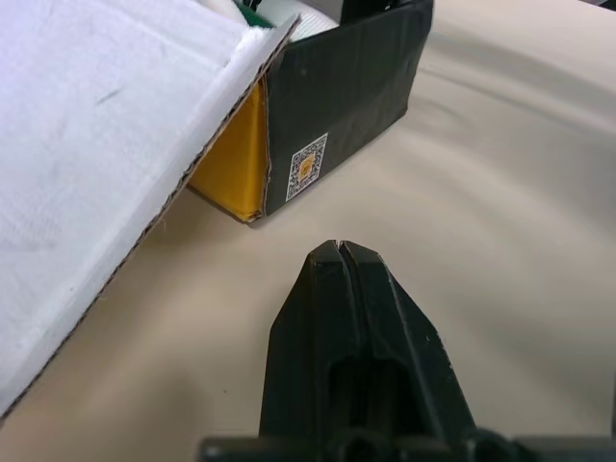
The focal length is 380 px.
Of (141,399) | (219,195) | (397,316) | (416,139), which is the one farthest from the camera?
(416,139)

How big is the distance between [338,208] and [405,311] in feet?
0.314

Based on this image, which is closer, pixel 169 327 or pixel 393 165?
pixel 169 327

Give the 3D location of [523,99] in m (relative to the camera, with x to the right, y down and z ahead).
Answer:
(0.145, -0.090, 0.254)

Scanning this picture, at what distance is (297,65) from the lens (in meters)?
0.108

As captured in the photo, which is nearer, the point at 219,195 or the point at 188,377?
the point at 188,377

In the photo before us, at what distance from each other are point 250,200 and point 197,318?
45 millimetres

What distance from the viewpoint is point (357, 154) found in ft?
0.617

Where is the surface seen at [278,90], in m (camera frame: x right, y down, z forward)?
(-0.008, -0.040, 0.107)

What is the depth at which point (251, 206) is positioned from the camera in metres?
0.140

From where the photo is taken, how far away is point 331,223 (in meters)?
0.155

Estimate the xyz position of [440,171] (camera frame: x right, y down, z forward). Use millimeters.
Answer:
(66, -30, 189)

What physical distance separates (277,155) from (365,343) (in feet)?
0.268

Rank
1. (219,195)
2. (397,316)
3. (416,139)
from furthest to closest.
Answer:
(416,139), (219,195), (397,316)

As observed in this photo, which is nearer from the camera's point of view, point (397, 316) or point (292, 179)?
point (397, 316)

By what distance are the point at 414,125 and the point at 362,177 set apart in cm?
6.1

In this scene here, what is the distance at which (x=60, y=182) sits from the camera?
0.268 ft

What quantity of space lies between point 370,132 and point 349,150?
0.056 feet

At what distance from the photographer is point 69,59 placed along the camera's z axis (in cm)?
9.0

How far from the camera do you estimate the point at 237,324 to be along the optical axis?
0.394ft

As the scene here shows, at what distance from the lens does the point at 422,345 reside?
64 mm

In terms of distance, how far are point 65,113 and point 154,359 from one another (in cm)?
6.8

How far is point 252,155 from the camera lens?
0.122 meters
